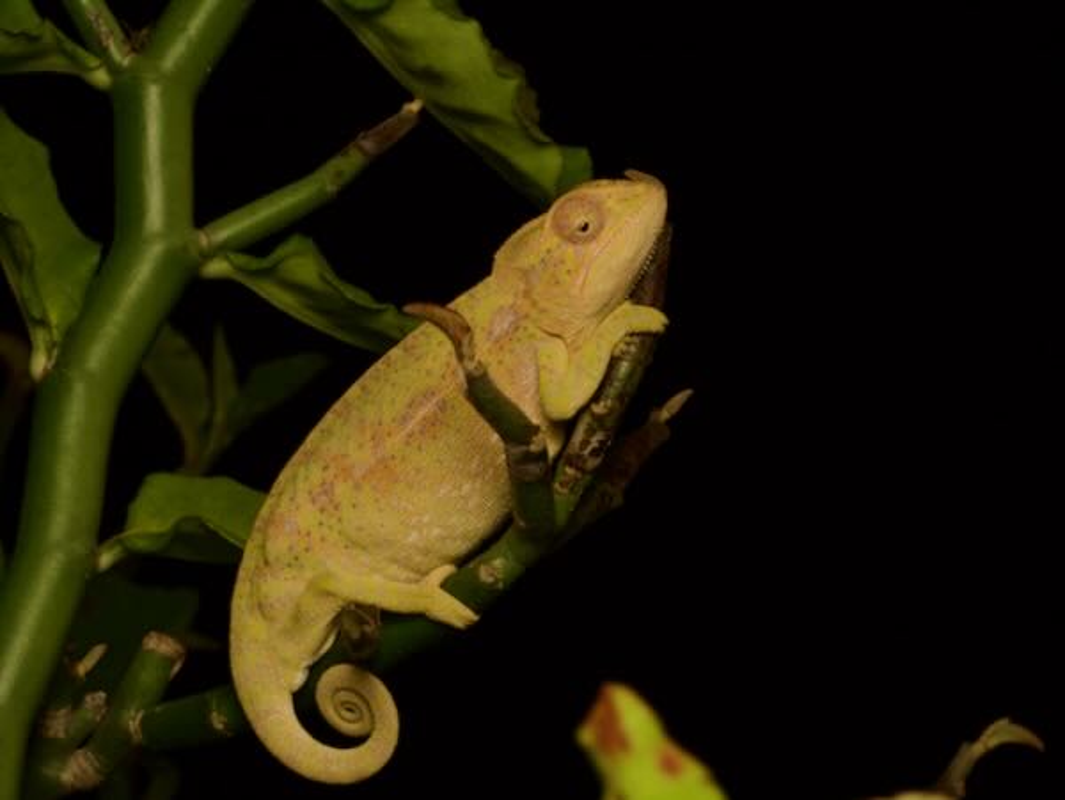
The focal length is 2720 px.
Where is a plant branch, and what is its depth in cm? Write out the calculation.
Location: (304, 190)
Edge pixels: (201, 254), (419, 109)
Span in the image = sqrt((419 - 201)**2 + (254 - 109)**2) = 262 px
Real span ~ 5.1 cm
Distance from the camera = focal length * real span / span in the image = 2720 * 5.1 / 262 = 52.9 cm
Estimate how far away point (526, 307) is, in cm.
52.3
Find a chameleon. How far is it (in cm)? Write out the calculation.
Location: (426, 469)
Edge pixels: (251, 724), (634, 171)
Span in the image = sqrt((634 - 251)**2 + (724 - 171)**2) = 673 px
Real span ~ 12.8 cm
Distance from the camera = focal length * real span / span in the image = 2720 * 12.8 / 673 = 51.7 cm
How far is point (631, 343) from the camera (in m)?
0.50
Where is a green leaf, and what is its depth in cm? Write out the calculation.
Location: (315, 293)
Edge pixels: (219, 256), (405, 334)
Span in the image = sqrt((405 - 219)**2 + (334 - 256)**2) = 202 px
Real span ~ 4.0 cm
Distance from the camera = focal length * real span / span in the image = 2720 * 4.0 / 202 = 53.9 cm
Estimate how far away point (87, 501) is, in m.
0.52
